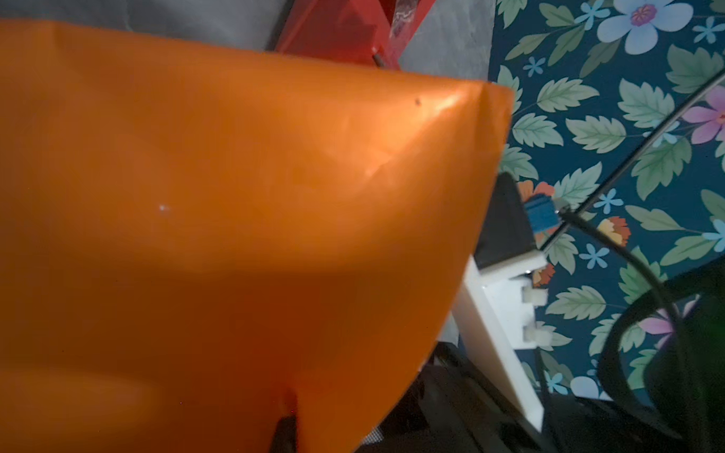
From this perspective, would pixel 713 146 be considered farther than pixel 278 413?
Yes

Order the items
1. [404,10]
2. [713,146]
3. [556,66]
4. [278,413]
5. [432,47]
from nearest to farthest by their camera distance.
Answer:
[278,413] < [404,10] < [432,47] < [713,146] < [556,66]

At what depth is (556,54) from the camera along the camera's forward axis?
60.0cm

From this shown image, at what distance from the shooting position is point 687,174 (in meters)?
0.530

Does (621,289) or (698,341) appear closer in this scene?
(698,341)

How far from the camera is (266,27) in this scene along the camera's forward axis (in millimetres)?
201

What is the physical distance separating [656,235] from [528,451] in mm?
534

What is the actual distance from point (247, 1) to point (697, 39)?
0.588 m

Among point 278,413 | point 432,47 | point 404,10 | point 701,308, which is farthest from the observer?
point 432,47

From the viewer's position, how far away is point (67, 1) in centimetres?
11.6

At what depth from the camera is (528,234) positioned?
0.158 metres

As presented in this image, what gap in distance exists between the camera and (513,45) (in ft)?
2.062

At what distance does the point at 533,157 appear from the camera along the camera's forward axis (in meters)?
0.614

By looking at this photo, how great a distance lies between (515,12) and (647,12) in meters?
0.163

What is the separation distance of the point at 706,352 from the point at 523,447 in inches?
2.81

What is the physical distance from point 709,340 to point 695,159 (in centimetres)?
49.4

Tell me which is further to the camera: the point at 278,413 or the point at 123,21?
the point at 123,21

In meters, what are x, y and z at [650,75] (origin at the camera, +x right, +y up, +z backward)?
(0.372, 0.186, -0.549)

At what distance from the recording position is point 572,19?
1.942 ft

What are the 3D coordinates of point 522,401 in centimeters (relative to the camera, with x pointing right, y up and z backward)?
(6.3, -6.6, -15.4)

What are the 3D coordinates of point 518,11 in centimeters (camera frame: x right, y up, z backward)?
(24.1, 31.9, -62.6)

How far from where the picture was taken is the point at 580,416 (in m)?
0.165

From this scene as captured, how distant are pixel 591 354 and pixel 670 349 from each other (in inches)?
18.89
